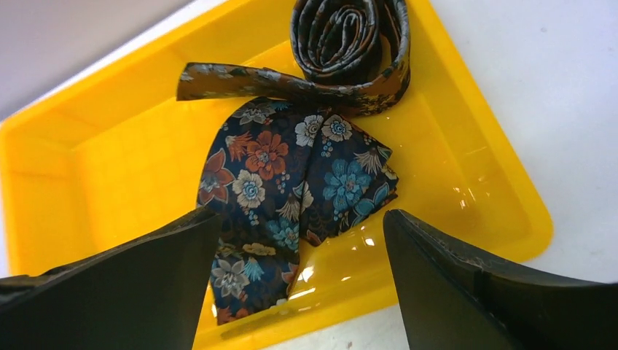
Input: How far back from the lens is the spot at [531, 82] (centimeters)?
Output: Around 24.2 cm.
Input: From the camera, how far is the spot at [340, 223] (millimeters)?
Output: Around 208 mm.
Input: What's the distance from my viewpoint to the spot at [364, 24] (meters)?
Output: Around 0.240 m.
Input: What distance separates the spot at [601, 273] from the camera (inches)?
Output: Around 8.3 in.
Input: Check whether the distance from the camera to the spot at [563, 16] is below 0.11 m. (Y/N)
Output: N.
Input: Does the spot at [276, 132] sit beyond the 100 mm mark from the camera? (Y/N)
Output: Y.
